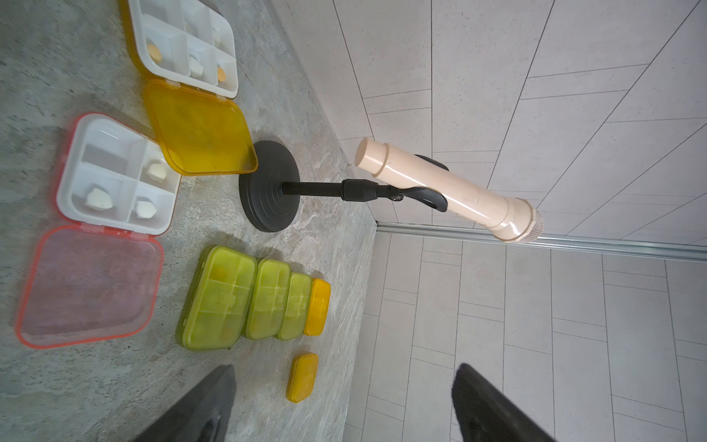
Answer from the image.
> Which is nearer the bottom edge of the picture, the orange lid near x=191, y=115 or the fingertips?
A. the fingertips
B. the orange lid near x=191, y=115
A.
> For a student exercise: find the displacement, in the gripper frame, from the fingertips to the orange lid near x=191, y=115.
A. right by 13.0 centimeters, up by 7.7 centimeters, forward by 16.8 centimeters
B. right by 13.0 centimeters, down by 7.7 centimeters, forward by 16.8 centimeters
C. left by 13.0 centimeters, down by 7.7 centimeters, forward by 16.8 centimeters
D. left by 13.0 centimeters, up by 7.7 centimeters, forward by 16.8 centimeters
D.
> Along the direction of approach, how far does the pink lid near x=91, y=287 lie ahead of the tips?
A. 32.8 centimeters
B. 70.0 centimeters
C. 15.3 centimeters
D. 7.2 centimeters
D.
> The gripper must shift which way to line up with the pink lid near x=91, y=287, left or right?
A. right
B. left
B.
